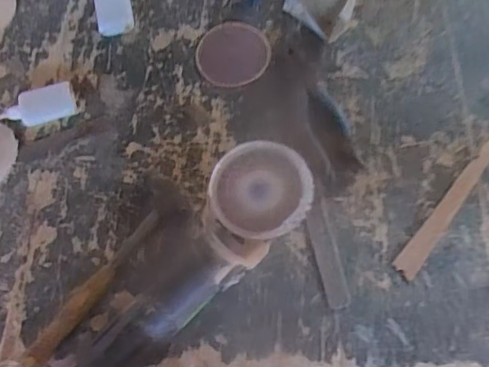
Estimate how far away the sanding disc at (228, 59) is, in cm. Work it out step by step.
Edges: (195, 54), (271, 54)
Actual size: about 9.8 cm
Size in pixels = 271 - 195 = 76 px
Focal length: about 500 px
Depth = focal length * actual size / size in pixels = 500 * 9.8 / 76 = 64.5 cm
